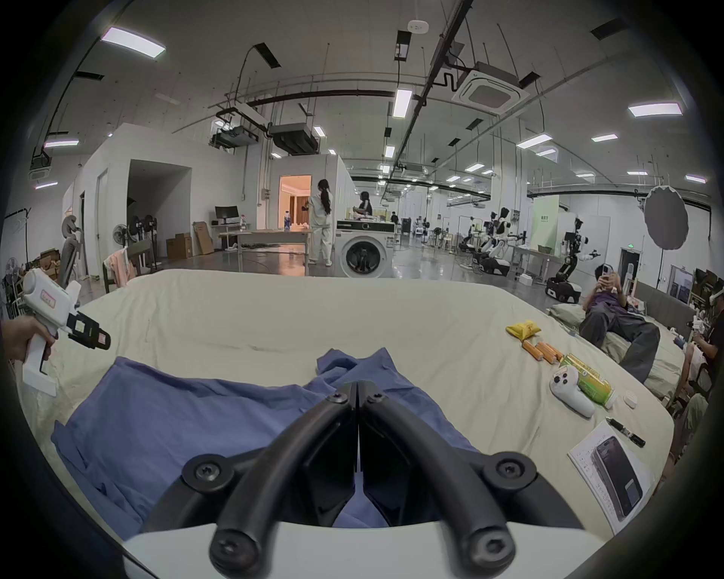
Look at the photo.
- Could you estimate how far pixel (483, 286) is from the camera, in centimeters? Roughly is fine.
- 101 cm.
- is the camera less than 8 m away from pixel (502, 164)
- Yes.
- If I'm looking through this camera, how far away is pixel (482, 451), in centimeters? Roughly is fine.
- 21 cm.
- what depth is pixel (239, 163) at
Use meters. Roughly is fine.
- 5.30 m.
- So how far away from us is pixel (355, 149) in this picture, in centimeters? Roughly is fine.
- 746 cm.
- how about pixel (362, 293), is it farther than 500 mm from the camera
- Yes.
